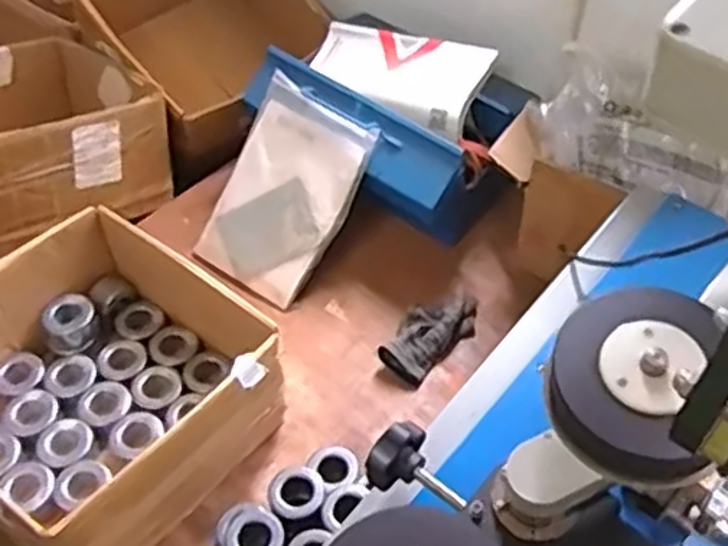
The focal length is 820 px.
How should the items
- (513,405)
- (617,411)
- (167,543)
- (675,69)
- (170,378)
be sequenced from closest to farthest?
(675,69), (617,411), (513,405), (167,543), (170,378)

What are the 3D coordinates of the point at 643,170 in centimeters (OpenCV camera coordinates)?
(34.7, -12.7, 100.1)

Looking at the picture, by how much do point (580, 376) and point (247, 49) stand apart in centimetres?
122.4

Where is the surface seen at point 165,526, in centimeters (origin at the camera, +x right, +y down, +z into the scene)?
(-21.4, 27.4, 88.5)

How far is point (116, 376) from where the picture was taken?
1.02 m

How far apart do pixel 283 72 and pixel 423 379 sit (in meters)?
0.47

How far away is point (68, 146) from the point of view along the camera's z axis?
1102 millimetres

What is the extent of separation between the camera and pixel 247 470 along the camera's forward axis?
0.97 m

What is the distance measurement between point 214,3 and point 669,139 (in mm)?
905

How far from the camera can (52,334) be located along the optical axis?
1023mm

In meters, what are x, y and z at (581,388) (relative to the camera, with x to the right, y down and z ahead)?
(0.149, 0.079, 0.553)

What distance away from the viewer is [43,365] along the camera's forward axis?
101.8 cm

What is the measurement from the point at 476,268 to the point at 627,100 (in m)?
0.33

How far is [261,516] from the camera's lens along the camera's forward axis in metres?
0.86

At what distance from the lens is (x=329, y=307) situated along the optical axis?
1.14m

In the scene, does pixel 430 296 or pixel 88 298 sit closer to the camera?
pixel 88 298

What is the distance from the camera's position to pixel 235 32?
157.1cm

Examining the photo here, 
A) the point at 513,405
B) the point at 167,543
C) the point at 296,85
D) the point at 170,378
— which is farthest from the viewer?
the point at 296,85

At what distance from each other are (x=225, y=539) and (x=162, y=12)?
3.221ft

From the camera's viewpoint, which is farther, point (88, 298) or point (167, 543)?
point (88, 298)

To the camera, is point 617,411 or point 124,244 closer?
point 617,411

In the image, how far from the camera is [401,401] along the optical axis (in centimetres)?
104.7

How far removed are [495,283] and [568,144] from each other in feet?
0.80
